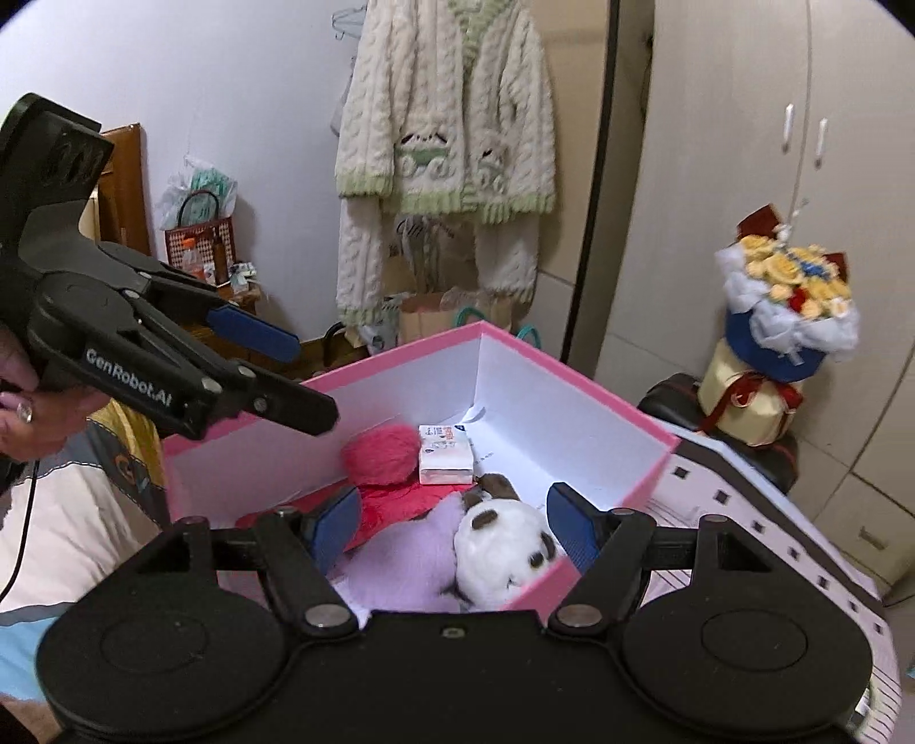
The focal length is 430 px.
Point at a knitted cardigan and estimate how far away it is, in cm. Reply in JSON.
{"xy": [446, 149], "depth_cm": 85.9}
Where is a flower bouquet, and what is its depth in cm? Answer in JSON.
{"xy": [788, 309], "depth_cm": 46.6}
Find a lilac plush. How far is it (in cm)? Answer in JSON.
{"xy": [406, 563], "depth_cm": 25.9}
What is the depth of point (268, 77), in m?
1.020
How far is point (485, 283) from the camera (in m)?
1.268
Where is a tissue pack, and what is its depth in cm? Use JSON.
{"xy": [446, 454], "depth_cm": 34.5}
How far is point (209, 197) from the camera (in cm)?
106.2
